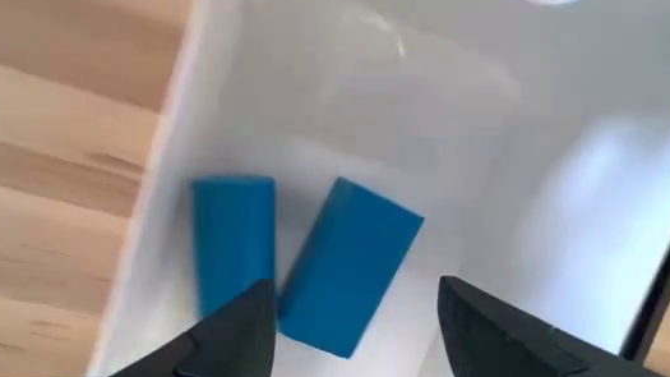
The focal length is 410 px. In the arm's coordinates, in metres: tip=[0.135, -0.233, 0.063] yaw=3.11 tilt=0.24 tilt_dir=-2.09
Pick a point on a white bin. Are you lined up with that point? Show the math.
White bin: pixel (521, 113)
Spot straight below the gripper: (338, 255)
Offset right in the picture ≈ 0.083 m
Offset up in the picture ≈ 0.056 m
Picture right, in the arm's axes = (cos(yaw), sin(yaw)) = (cos(3.11), sin(3.11)) = (-1.000, 0.032)
Picture up, in the arm's axes = (-sin(yaw), cos(yaw)) = (-0.032, -1.000)
Move = offset right × picture right + offset up × picture up = 0.083 × (-1.000, 0.032) + 0.056 × (-0.032, -1.000) = (-0.085, -0.053) m
New position = tip + move = (0.135, -0.233) + (-0.085, -0.053) = (0.050, -0.286) m
Length of the move = √((-0.085)² + (-0.053)²) = 0.100 m
Lined up (within 0.02 m)? 0.100 ≥ 0.02, so no
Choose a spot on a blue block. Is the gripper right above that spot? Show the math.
Blue block: pixel (364, 230)
Spot straight below the gripper: (338, 255)
Offset right in the picture ≈ 0.010 m
Offset up in the picture ≈ 0.009 m
Picture right, in the arm's axes = (cos(yaw), sin(yaw)) = (cos(3.11), sin(3.11)) = (-1.000, 0.032)
Picture up, in the arm's axes = (-sin(yaw), cos(yaw)) = (-0.032, -1.000)
Move = offset right × picture right + offset up × picture up = 0.010 × (-1.000, 0.032) + 0.009 × (-0.032, -1.000) = (-0.010, -0.009) m
New position = tip + move = (0.135, -0.233) + (-0.010, -0.009) = (0.125, -0.242) m
Length of the move = √((-0.010)² + (-0.009)²) = 0.013 m
Lined up (within 0.02 m)? 0.013 < 0.02, so yes
